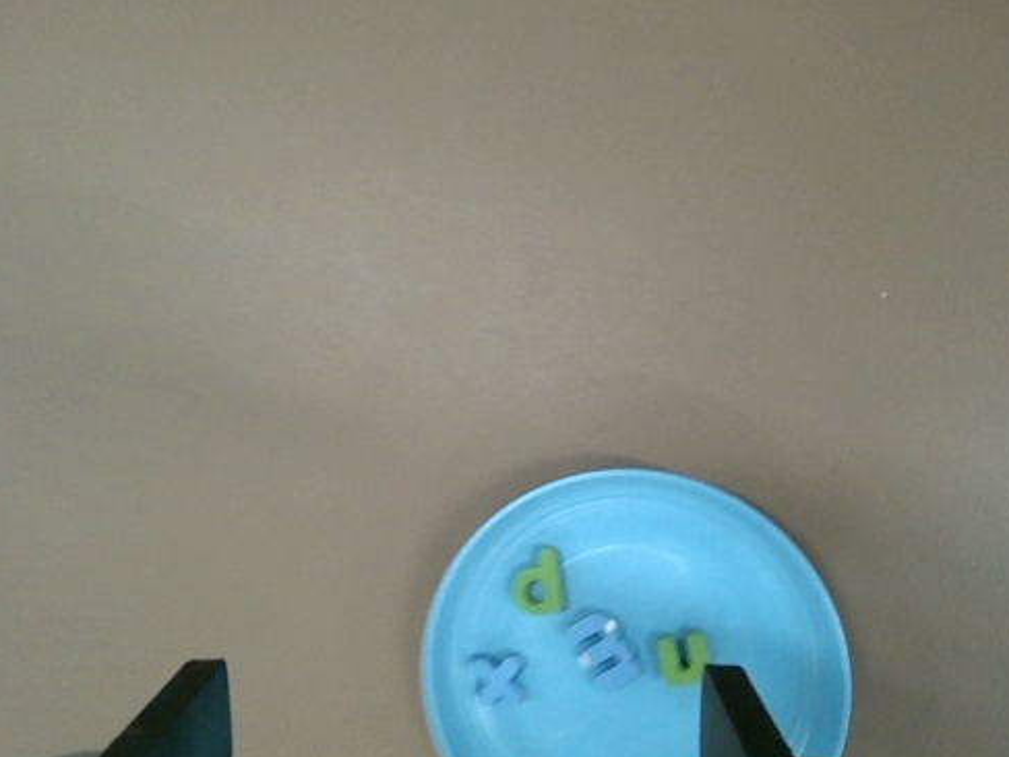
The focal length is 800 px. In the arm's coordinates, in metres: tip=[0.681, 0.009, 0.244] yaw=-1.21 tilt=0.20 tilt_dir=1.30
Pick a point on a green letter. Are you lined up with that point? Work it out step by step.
Green letter: pixel (538, 584)
Where the gripper would land: (576, 544)
Error right in the picture ~ -0.019 m
Error up in the picture ~ -0.020 m
Picture right, in the arm's axes = (cos(yaw), sin(yaw)) = (cos(-1.21), sin(-1.21)) = (0.353, -0.936)
Picture up, in the arm's axes = (-sin(yaw), cos(yaw)) = (0.936, 0.353)
Move = error right * picture right + error up * picture up = -0.019 * (0.353, -0.936) + (-0.020) * (0.936, 0.353) = (-0.025, 0.011) m
Goal = tip + move = (0.681, 0.009) + (-0.025, 0.011) = (0.656, 0.020) m
Length of the move = sqrt((-0.025)**2 + 0.011**2) = 0.027 m
Lined up (within 0.02 m)? 0.027 >= 0.02, so no
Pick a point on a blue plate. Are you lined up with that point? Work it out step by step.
Blue plate: pixel (579, 619)
Where the gripper would land: (576, 544)
Error right in the picture ~ 0.001 m
Error up in the picture ~ -0.038 m
Picture right, in the arm's axes = (cos(yaw), sin(yaw)) = (cos(-1.21), sin(-1.21)) = (0.353, -0.936)
Picture up, in the arm's axes = (-sin(yaw), cos(yaw)) = (0.936, 0.353)
Move = error right * picture right + error up * picture up = 0.001 * (0.353, -0.936) + (-0.038) * (0.936, 0.353) = (-0.035, -0.014) m
Goal = tip + move = (0.681, 0.009) + (-0.035, -0.014) = (0.646, -0.005) m
Length of the move = sqrt((-0.035)**2 + (-0.014)**2) = 0.038 m
Lined up (within 0.02 m)? 0.038 >= 0.02, so no
